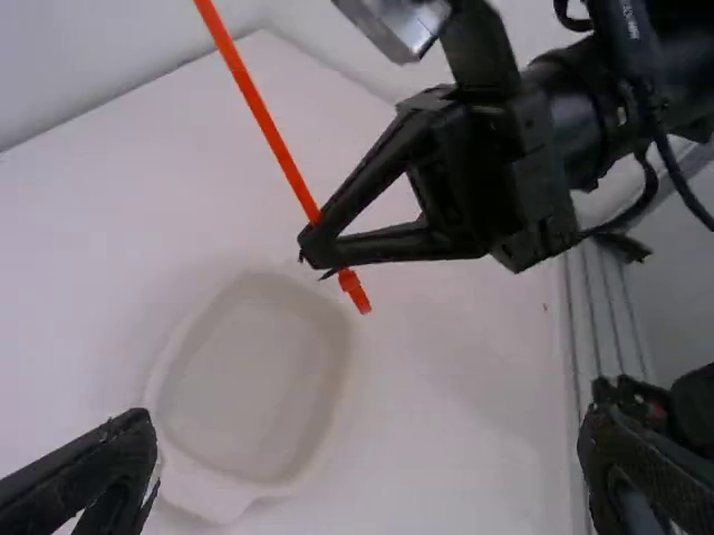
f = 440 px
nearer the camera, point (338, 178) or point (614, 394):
Point (614, 394).
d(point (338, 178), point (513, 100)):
48.6 centimetres.
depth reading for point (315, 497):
34.2 centimetres.
